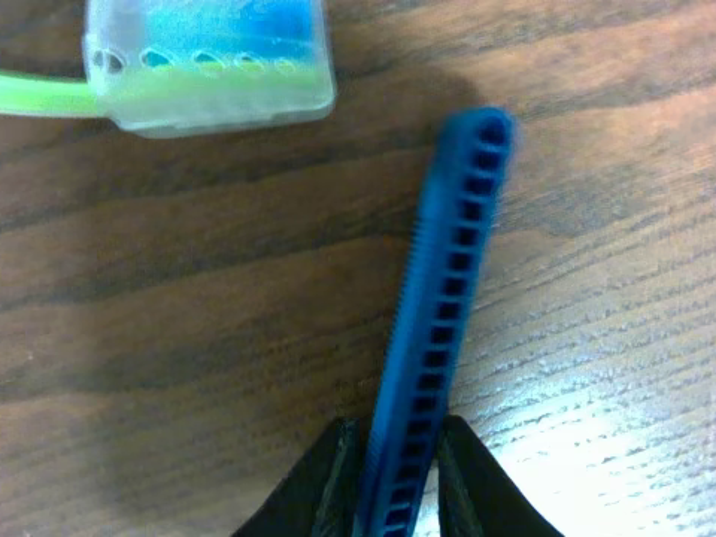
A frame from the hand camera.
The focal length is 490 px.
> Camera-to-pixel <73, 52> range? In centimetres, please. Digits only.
9.1
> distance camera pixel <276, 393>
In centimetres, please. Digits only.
9.8
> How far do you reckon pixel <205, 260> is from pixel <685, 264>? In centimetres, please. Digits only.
9.5
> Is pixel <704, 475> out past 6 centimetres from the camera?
yes
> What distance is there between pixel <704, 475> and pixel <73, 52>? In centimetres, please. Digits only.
15.2
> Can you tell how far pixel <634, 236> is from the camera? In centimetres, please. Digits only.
9.3
